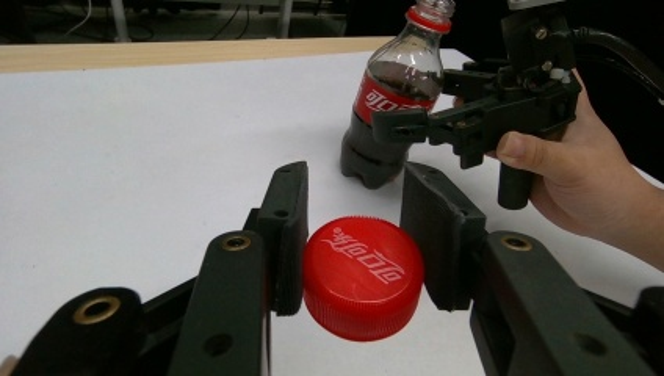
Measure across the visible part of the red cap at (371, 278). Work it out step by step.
Real size: about 2.8 cm
Opposite edges: (304, 278), (422, 278)
Size in the image = 422 - 304 = 118 px
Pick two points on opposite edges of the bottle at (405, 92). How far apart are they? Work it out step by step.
Real size: about 5.8 cm
Opposite edges: (362, 78), (435, 102)
Size in the image = sqrt((435 - 362)^2 + (102 - 78)^2) = 77 px
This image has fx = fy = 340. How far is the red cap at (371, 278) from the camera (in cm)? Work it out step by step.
Depth = focal length * real size / size in the image = 340 * 2.8 / 118 = 8.1 cm
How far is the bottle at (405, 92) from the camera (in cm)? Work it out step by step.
Depth = focal length * real size / size in the image = 340 * 5.8 / 77 = 25.6 cm
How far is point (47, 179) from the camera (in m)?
0.243
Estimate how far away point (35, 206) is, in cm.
22.6
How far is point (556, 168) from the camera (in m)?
0.211
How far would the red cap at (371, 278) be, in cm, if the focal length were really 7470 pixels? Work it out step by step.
Depth = focal length * real size / size in the image = 7470 * 2.8 / 118 = 177.3 cm
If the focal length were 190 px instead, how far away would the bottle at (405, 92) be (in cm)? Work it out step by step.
Depth = focal length * real size / size in the image = 190 * 5.8 / 77 = 14.3 cm
